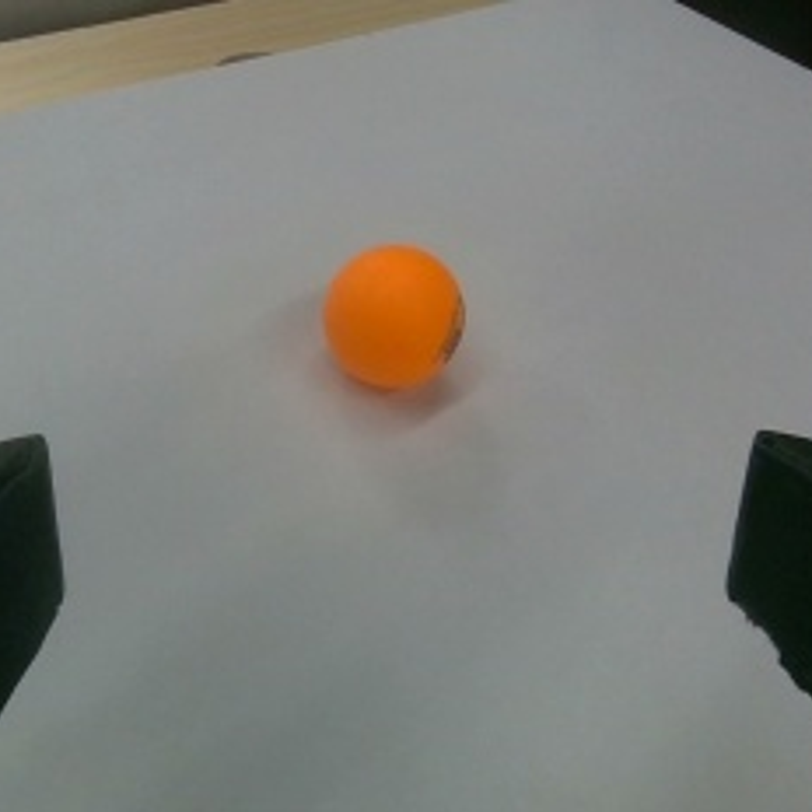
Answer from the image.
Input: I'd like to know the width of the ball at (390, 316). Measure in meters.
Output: 0.038 m
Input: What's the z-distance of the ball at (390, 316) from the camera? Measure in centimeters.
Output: 20.1 cm
